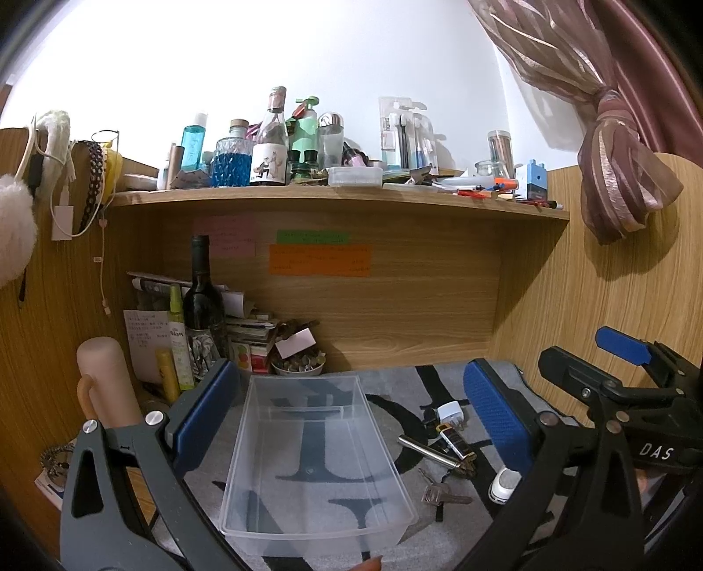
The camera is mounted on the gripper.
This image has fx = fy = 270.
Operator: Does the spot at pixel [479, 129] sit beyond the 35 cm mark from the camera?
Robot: Yep
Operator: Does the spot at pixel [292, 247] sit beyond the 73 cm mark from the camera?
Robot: Nope
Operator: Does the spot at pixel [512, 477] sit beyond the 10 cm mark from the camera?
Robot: Yep
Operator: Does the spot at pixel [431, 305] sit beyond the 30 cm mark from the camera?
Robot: Yep
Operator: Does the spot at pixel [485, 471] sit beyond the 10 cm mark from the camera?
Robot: Yep
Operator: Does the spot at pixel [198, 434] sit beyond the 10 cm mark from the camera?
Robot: Nope
